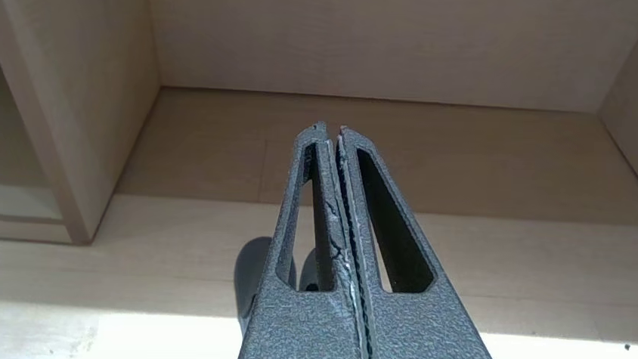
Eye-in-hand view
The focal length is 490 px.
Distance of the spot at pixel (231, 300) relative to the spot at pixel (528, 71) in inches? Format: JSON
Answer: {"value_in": 35}
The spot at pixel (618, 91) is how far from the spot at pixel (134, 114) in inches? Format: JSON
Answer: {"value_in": 45}
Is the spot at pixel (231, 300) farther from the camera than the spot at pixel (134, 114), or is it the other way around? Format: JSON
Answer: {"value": "spot at pixel (134, 114)"}
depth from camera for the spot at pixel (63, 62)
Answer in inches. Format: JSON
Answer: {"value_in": 29}
